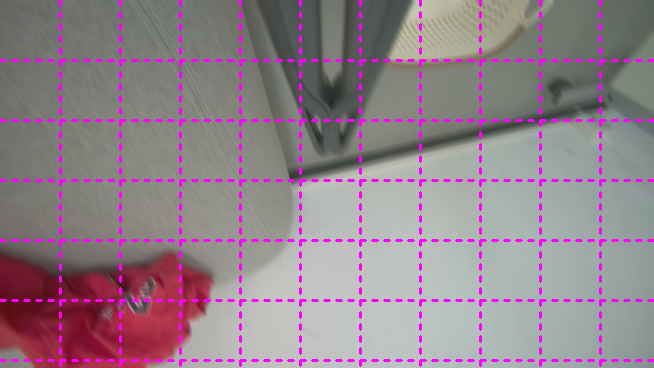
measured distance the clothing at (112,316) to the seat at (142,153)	177 mm
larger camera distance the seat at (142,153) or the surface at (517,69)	The surface at (517,69)
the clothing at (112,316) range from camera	229 mm
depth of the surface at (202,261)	326 mm
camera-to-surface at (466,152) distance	808 mm
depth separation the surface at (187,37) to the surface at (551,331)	308 mm
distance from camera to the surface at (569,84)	799 mm
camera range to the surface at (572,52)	704 mm
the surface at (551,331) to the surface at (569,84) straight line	778 mm
